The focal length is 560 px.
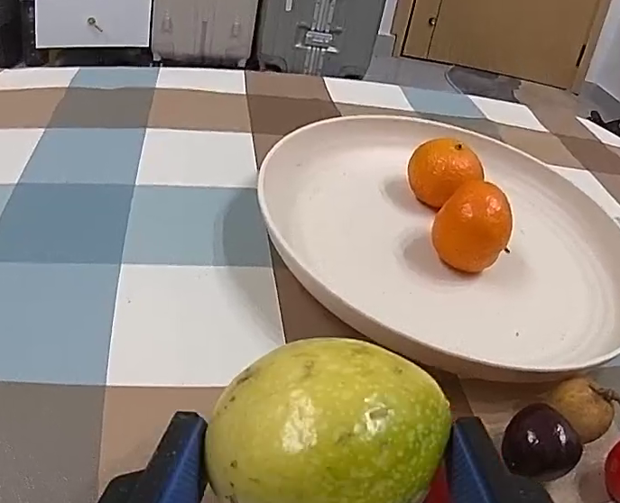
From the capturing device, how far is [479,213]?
230 millimetres

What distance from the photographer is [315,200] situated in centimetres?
27.6

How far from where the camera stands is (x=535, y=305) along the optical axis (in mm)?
244

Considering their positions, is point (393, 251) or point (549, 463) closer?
point (549, 463)

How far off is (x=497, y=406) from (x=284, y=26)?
1.456m

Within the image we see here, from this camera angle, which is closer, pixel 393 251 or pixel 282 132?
pixel 393 251

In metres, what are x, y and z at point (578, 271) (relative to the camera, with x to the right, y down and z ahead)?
(0.143, 0.010, 0.272)

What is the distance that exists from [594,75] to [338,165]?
244.4cm

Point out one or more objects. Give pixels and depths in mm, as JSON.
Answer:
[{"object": "cream plate", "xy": [342, 223], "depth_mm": 267}, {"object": "large green speckled fruit", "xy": [328, 443], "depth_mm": 95}]

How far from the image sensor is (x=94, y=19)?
1.383m

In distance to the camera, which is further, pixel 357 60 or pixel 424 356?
pixel 357 60

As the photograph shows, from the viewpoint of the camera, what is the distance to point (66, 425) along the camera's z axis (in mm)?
160

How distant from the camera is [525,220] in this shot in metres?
0.303

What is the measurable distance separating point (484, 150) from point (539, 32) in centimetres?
214.2

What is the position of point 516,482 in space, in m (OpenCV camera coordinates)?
(0.037, 0.041, 0.088)

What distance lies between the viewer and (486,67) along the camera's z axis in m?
2.169

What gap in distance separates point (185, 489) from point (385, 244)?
0.596 ft

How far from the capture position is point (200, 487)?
0.108 m
